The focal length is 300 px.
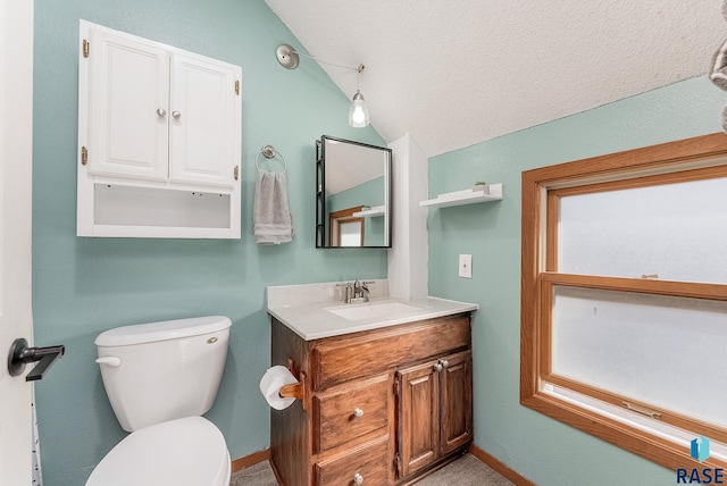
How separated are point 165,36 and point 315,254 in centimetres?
132

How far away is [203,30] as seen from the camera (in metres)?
1.55

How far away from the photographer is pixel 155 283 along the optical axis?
1.44 metres

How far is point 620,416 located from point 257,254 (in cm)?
185

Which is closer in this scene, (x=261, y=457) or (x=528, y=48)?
(x=528, y=48)

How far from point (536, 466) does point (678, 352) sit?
32.0 inches

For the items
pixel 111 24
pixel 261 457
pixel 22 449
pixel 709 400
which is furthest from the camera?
pixel 261 457

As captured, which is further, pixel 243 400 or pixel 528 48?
pixel 243 400

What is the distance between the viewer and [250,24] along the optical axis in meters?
1.67

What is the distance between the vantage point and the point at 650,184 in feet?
3.98

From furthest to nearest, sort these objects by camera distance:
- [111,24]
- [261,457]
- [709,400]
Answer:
[261,457], [111,24], [709,400]

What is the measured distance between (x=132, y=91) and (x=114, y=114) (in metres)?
0.12

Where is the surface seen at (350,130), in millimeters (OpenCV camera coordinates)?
(-86, -742, 1983)

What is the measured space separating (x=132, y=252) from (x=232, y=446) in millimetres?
1125

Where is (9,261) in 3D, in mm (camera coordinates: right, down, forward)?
(-644, 34, 550)

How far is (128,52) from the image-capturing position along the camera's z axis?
4.04ft

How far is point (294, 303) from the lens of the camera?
1.77 meters

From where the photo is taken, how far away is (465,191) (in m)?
1.66

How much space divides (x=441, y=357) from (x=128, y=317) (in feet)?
5.06

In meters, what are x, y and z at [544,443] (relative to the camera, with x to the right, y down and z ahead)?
(0.86, 0.95, 1.43)

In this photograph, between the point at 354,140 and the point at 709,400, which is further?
the point at 354,140

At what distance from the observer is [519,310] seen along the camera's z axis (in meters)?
1.54

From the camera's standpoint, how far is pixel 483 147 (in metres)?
1.73
